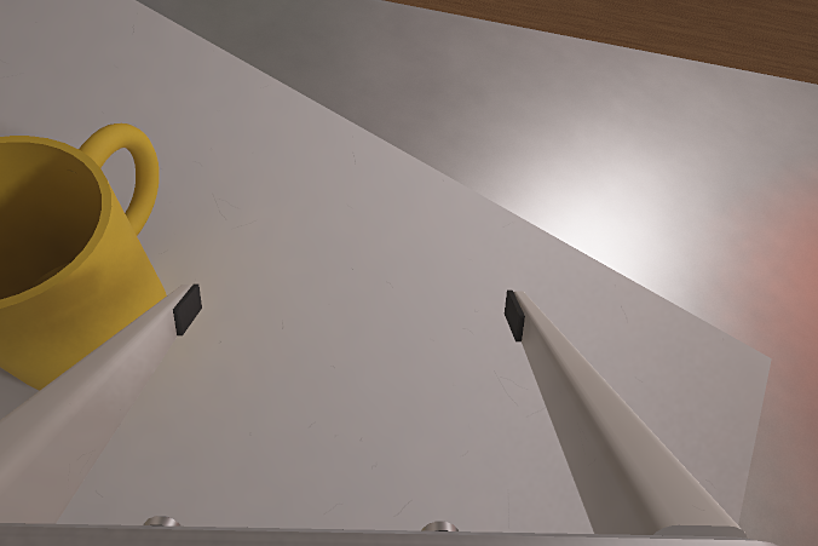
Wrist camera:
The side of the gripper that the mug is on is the left.
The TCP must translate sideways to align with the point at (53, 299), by 9 centimeters left.
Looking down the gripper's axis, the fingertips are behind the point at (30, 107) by 17 centimeters.
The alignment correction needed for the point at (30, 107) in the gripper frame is 20 centimeters left and 3 centimeters up.
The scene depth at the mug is 22 centimeters.
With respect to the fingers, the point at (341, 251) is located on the left.
